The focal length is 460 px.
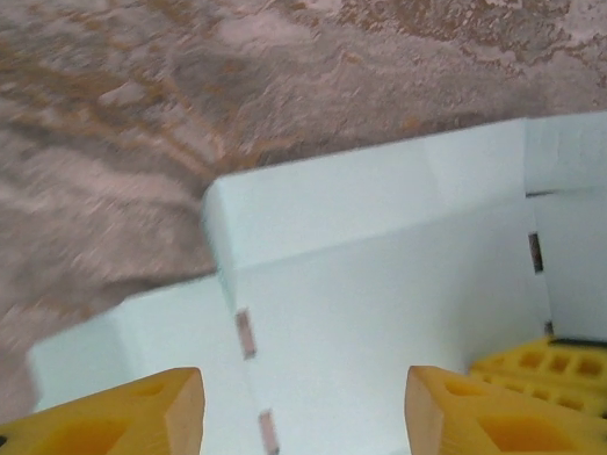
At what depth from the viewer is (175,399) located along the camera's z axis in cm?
7.6

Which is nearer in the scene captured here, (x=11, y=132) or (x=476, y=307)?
(x=11, y=132)

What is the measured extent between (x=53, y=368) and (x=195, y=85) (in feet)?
0.410

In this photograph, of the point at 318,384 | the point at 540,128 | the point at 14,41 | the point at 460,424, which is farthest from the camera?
the point at 540,128

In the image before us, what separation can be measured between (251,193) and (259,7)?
0.078m

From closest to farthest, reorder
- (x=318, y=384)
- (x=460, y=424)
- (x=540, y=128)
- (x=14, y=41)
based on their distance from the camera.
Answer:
1. (x=460, y=424)
2. (x=14, y=41)
3. (x=318, y=384)
4. (x=540, y=128)

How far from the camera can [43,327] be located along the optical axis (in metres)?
0.174

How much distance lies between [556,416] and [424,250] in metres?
0.145

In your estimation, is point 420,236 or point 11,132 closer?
point 11,132

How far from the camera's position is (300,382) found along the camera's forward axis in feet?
0.654

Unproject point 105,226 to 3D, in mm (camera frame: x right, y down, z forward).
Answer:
(-78, 0, 178)

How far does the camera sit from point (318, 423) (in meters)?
0.202

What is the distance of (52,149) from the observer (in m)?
0.172

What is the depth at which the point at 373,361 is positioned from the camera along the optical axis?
0.207m

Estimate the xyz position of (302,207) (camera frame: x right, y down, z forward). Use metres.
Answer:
(-0.001, -0.009, 0.197)

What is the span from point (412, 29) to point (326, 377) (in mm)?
161

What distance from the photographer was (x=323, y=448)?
20.3 cm

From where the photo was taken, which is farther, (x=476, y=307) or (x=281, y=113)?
(x=476, y=307)

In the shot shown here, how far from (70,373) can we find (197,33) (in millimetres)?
145

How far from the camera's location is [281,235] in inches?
7.67

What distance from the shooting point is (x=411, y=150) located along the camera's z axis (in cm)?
20.8

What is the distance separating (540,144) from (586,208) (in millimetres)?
43

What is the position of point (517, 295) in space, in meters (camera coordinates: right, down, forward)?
(0.105, 0.033, 0.224)
